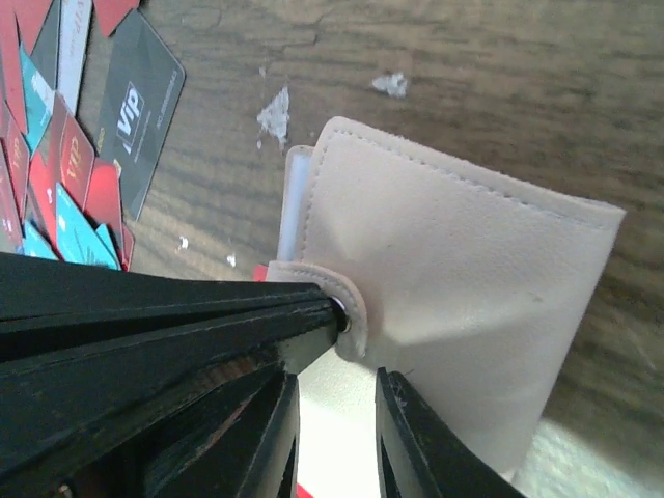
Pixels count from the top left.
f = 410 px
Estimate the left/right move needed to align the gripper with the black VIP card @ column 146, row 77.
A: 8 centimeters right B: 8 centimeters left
B
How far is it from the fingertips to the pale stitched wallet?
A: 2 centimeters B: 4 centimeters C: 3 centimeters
B
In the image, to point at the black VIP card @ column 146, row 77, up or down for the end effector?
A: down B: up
B
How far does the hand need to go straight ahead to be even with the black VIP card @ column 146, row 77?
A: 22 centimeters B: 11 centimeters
B
